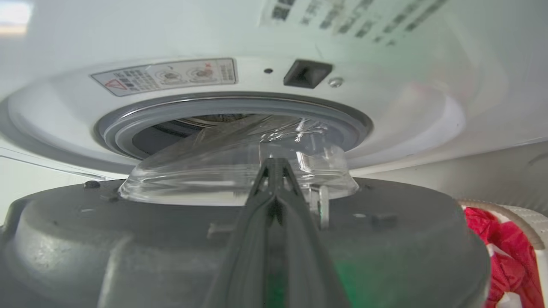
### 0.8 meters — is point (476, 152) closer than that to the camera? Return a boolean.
true

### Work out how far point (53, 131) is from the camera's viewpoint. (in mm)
198 millimeters

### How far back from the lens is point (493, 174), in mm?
401 millimeters

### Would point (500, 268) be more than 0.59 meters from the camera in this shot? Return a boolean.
false

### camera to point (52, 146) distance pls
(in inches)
9.1 inches

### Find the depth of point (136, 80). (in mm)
125 millimeters

